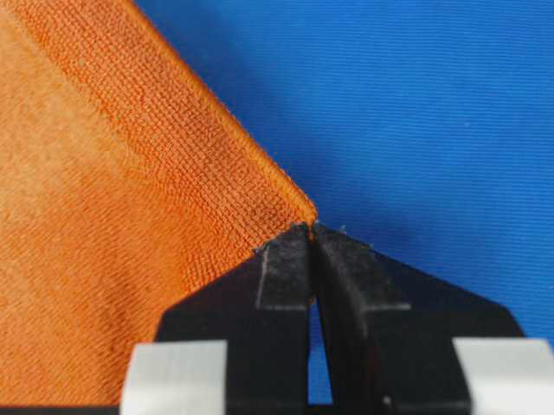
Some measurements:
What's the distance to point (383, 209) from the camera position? 18.6 cm
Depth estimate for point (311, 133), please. 19.4 cm
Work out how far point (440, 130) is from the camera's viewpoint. 19.0 cm
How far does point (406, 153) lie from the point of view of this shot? 18.9 cm
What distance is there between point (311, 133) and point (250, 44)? 4.1 cm
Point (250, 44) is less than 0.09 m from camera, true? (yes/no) No
